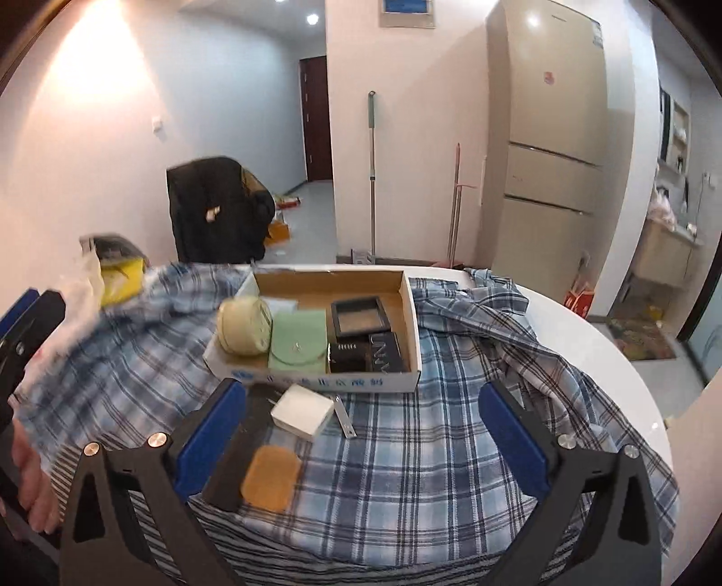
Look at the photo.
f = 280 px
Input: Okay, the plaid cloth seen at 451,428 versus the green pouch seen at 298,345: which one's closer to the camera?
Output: plaid cloth
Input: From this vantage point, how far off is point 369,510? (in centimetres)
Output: 18.7
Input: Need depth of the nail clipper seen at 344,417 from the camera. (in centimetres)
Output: 26.1
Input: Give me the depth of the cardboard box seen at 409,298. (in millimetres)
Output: 354
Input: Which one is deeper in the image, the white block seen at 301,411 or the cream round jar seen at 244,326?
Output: cream round jar
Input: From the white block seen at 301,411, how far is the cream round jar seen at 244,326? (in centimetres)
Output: 11.5
